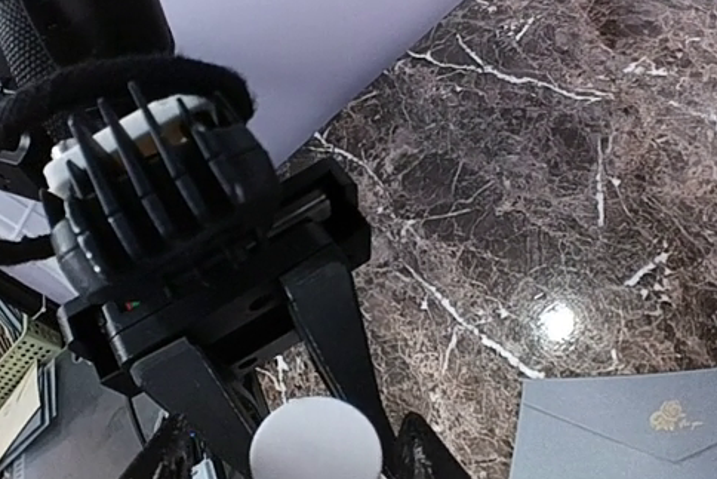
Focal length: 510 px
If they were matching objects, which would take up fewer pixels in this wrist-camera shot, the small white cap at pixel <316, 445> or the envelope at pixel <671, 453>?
the envelope
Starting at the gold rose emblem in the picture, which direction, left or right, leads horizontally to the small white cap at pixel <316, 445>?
left
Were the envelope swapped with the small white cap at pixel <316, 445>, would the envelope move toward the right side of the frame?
no
